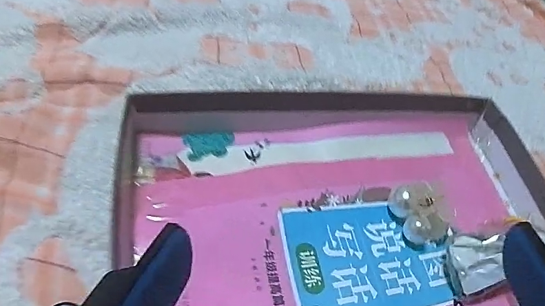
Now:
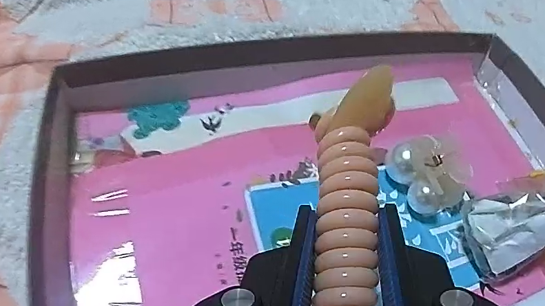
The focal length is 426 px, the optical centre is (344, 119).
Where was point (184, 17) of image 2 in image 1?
[230, 58]
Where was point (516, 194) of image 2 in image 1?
[489, 234]
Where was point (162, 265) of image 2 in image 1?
[209, 264]
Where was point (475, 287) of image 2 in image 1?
[449, 303]
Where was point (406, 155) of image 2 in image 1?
[405, 196]
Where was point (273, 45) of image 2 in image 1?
[306, 96]
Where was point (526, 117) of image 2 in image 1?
[508, 172]
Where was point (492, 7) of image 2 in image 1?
[495, 68]
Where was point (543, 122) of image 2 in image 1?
[522, 177]
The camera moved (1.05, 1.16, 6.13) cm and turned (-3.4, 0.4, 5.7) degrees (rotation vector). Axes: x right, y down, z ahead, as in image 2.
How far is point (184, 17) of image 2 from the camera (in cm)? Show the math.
Match in image 1: (230, 58)
Lens distortion: too large to triangulate
Depth ≈ 29.7 cm
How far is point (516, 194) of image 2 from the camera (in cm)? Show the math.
Match in image 1: (489, 234)
Lens distortion: too large to triangulate
Depth ≈ 20.3 cm
